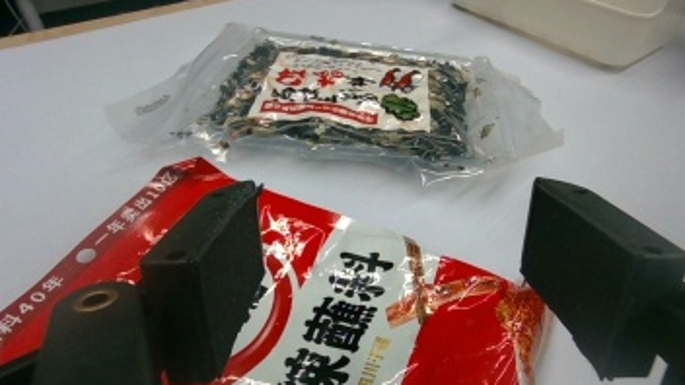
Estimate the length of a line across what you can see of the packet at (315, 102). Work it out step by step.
Actual span ≈ 27.4 cm
Opposite edges: (164, 82), (560, 136)
Span in pixels = sqrt((560 - 164)^2 + (136 - 82)^2) = 400 px
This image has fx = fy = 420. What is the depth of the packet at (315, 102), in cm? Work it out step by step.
Distance = focal length * actual span / span in pixels = 420 * 27.4 / 400 = 28.8 cm
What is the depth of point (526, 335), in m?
0.163
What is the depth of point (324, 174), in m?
0.257
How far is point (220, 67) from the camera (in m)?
0.316
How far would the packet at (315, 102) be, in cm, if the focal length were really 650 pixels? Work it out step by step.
Distance = focal length * actual span / span in pixels = 650 * 27.4 / 400 = 44.5 cm
